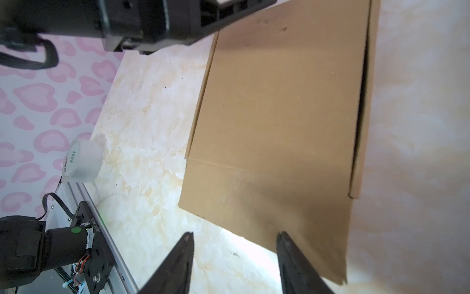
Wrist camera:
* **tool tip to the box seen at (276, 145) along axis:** 5 cm.
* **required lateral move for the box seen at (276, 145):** Right.
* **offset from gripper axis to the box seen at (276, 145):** Right 3 cm; up 3 cm.
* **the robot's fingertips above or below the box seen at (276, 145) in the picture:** Below.
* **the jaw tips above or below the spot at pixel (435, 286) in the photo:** Above.
